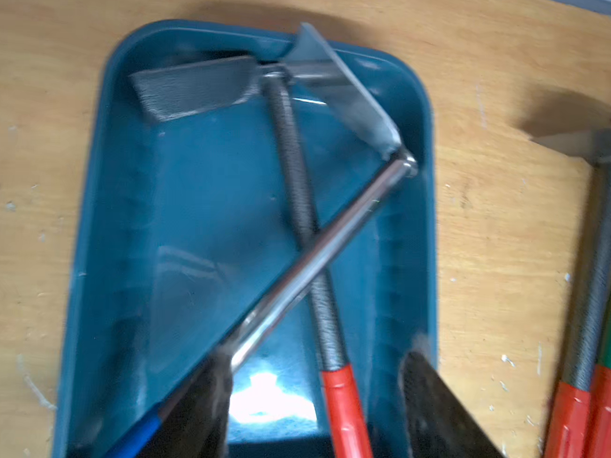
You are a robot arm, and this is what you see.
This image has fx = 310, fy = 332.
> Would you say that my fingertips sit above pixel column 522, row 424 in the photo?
Yes.
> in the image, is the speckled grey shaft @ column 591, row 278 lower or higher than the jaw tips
In the image, the speckled grey shaft @ column 591, row 278 appears higher than the jaw tips.
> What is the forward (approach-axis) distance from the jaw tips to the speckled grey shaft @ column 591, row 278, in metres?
Close to 0.189 metres.
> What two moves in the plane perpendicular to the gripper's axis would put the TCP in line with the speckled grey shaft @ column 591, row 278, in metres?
You'd move 0.294 metres right and 0.137 metres down.
